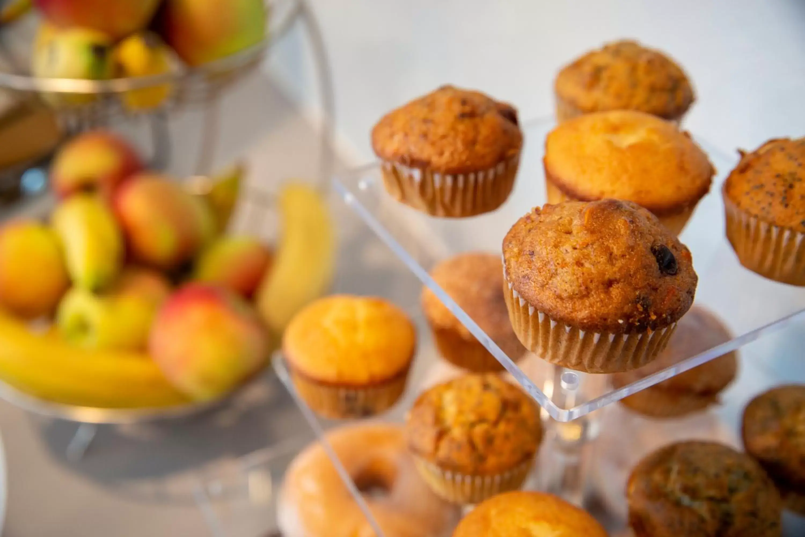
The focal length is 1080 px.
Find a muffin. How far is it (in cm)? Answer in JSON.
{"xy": [595, 283], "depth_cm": 42.8}
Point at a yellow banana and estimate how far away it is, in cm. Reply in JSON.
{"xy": [299, 258], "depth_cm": 80.5}
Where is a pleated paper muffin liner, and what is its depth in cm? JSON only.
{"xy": [582, 341], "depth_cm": 43.7}
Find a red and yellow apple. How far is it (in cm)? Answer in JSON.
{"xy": [208, 341], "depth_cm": 70.2}
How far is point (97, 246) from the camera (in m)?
0.737
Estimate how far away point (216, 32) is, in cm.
73.8
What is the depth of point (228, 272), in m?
0.786
